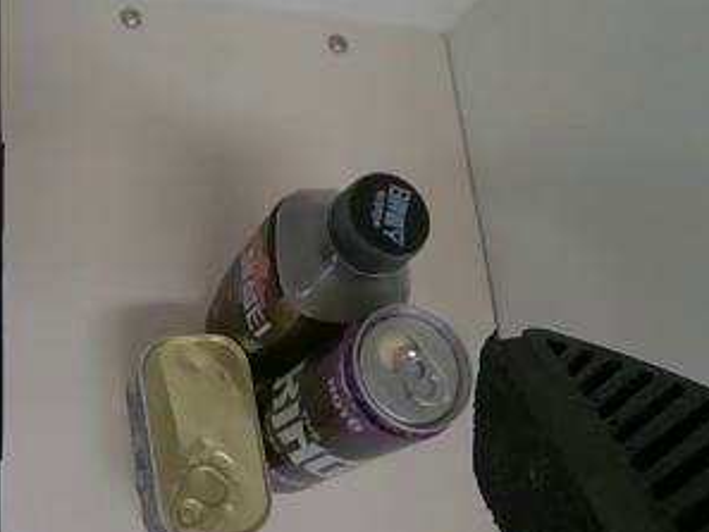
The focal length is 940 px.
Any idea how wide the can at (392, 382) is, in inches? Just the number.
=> 2.0
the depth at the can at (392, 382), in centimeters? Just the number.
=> 37.8
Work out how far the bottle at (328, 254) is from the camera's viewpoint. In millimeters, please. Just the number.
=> 403
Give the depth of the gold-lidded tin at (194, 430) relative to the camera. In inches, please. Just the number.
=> 17.8
